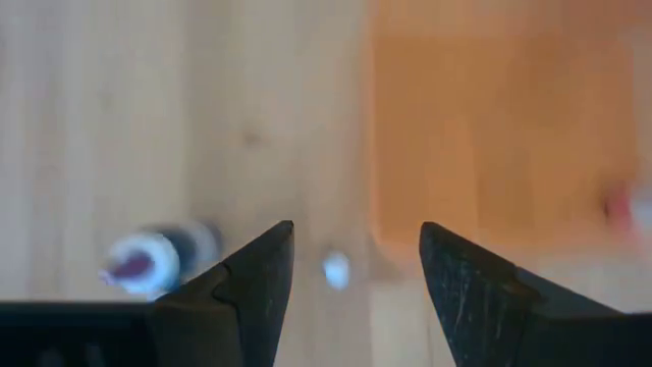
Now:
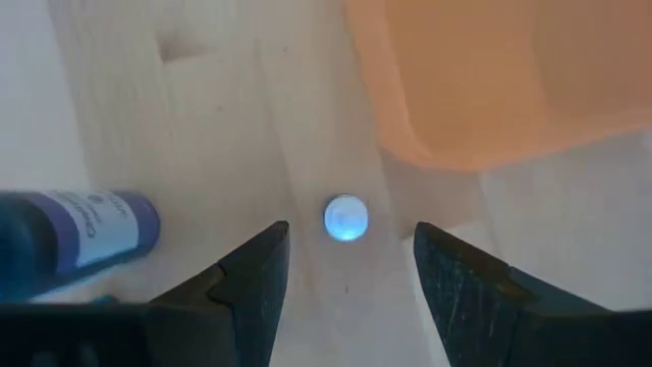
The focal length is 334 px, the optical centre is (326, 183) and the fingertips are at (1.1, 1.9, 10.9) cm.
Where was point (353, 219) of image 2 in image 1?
[340, 271]
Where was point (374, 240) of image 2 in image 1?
[350, 293]
